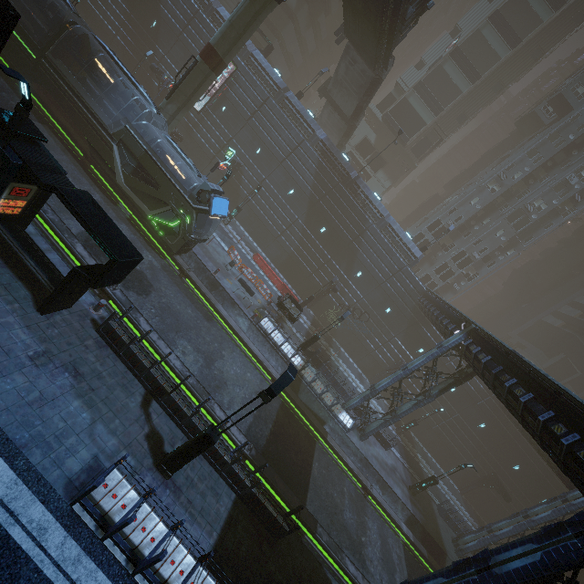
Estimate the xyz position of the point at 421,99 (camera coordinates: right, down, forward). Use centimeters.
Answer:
(1935, -2878, 4375)

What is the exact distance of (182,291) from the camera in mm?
19281

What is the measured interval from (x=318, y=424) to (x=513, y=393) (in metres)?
11.8

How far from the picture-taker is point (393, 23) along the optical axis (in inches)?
826

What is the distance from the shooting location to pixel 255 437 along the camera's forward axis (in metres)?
15.9

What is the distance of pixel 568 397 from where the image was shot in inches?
469

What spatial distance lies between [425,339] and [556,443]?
2357cm

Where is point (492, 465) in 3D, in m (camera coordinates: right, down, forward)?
(24.29, 21.08, 35.41)

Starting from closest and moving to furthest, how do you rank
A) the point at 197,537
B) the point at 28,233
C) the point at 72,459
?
the point at 72,459 < the point at 197,537 < the point at 28,233

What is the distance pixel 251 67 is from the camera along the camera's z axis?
3231cm

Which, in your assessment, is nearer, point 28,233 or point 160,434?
point 160,434

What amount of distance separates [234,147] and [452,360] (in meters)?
35.3

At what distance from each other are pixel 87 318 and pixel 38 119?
16.8 m

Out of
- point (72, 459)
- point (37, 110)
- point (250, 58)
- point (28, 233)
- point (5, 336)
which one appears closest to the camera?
point (72, 459)

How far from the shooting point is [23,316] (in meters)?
9.47

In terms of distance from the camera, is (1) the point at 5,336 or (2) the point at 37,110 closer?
(1) the point at 5,336

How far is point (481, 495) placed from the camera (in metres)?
36.6

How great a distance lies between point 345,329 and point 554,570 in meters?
28.0

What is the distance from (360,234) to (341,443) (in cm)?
2151

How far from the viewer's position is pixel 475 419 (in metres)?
34.9

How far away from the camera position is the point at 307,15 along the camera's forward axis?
143 feet

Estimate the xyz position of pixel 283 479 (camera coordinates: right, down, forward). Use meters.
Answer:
(-0.46, 9.97, 15.53)

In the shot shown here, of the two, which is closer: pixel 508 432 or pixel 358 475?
pixel 358 475
